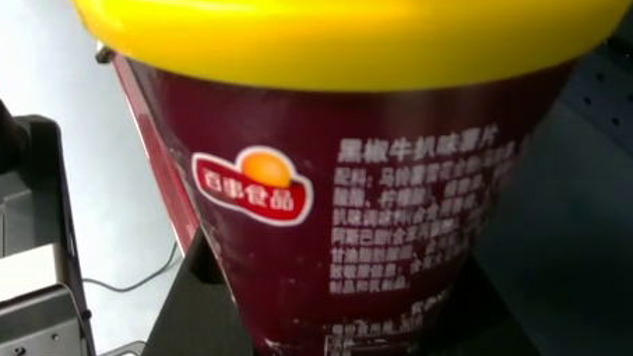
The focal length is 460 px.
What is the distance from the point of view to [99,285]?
1.213 meters

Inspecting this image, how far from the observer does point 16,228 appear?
1.572ft

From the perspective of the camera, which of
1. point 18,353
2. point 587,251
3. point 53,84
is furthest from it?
point 53,84

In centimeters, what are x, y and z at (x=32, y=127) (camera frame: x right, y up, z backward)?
(-36.0, 6.4, -55.4)

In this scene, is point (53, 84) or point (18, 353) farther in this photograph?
point (53, 84)

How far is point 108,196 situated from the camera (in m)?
1.365

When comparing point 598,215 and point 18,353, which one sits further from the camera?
point 18,353

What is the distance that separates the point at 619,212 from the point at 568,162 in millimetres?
44

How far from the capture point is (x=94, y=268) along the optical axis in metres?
1.240

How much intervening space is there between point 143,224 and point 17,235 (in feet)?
2.752

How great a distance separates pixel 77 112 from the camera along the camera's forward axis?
1.582 meters

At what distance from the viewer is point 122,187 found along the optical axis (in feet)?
4.504

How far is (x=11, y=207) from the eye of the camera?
1.620ft

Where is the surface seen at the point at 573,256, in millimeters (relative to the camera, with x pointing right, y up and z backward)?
(157, -48, -298)

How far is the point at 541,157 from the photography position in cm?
33.7

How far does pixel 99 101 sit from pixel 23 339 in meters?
1.334

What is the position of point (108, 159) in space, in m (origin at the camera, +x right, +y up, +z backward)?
(-0.674, 0.058, -1.441)

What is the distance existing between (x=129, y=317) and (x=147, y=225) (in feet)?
0.853

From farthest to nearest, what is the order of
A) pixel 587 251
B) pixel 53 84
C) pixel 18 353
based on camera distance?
pixel 53 84 > pixel 18 353 > pixel 587 251

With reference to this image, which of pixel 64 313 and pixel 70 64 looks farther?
pixel 70 64

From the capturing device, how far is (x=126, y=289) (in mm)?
1193

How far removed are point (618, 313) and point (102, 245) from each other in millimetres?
1274

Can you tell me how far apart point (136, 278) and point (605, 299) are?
45.10 inches
